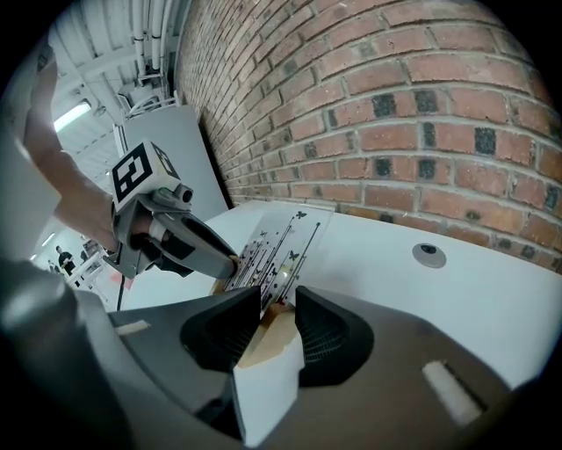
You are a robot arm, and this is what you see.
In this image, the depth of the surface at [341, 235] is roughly 25 cm.
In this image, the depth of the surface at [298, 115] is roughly 29 cm.
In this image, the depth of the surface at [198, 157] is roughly 77 cm.
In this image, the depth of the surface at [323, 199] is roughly 37 cm.
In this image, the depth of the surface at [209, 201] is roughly 88 cm.
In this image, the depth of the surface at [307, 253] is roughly 11 cm.
